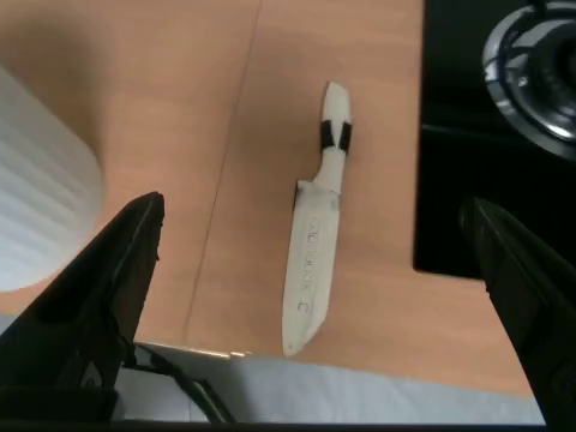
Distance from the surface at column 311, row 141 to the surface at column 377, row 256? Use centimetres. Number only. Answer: 13.2
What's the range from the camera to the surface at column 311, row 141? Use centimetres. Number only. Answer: 39.9
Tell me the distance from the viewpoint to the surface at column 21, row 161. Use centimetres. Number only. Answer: 26.4
